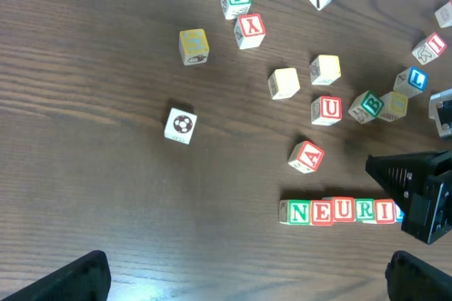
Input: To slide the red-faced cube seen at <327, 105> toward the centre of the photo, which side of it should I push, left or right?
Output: Right
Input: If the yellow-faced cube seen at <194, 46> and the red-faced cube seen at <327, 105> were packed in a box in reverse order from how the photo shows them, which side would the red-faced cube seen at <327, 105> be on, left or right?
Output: Left
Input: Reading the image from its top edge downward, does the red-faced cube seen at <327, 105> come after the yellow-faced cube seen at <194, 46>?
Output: Yes
